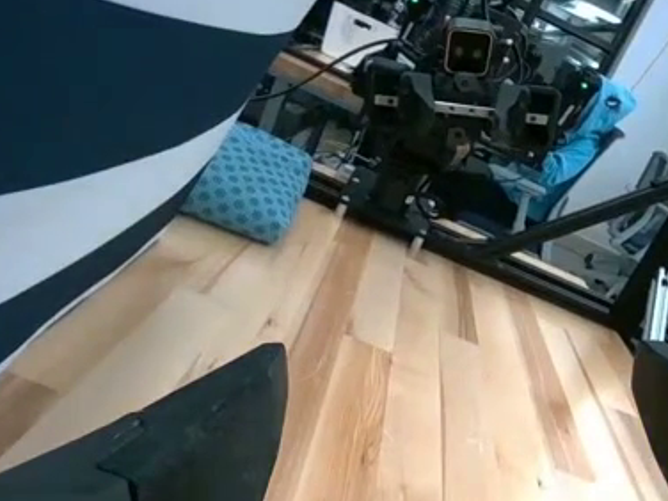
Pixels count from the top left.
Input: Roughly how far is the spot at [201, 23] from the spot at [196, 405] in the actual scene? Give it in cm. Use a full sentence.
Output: The segment joining the spot at [201, 23] and the spot at [196, 405] has a length of 15.7cm.
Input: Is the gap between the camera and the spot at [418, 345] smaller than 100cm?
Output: yep
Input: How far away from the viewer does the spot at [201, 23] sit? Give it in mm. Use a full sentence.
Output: The camera sees the spot at [201, 23] at a depth of 201mm.
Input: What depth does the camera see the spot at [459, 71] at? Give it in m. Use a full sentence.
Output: The distance between the lens and the spot at [459, 71] is 0.572m.
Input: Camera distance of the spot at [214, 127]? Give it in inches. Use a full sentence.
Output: The distance between the lens and the spot at [214, 127] is 13.4in.
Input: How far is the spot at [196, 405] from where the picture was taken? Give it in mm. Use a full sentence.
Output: The estimated depth of the spot at [196, 405] from the camera is 80mm.
